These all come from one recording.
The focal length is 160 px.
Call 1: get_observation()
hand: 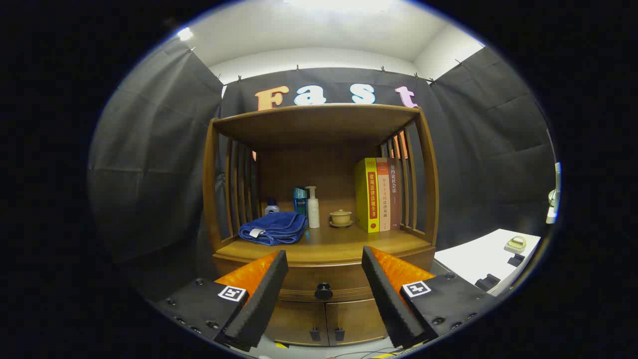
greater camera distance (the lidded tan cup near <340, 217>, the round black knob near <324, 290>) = The lidded tan cup
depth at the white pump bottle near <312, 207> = 62.0 cm
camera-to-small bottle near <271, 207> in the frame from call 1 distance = 62.8 cm
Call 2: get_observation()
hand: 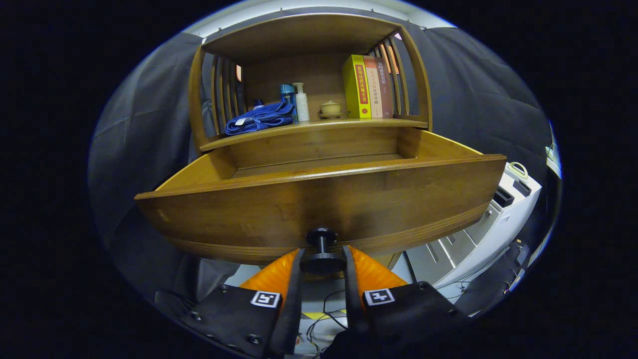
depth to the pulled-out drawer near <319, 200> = 12.5 cm
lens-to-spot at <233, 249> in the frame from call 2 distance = 15.5 cm
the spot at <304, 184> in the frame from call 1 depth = 67.8 cm
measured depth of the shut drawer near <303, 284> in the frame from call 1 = 29.4 cm
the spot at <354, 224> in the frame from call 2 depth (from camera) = 14.1 cm
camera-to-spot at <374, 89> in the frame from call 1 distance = 92.9 cm
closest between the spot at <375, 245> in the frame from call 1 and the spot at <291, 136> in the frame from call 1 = The spot at <375, 245> in the frame from call 1
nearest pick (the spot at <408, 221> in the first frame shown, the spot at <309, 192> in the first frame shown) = The spot at <408, 221> in the first frame shown
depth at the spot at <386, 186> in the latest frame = 12.3 cm
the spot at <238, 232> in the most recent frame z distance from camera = 14.1 cm
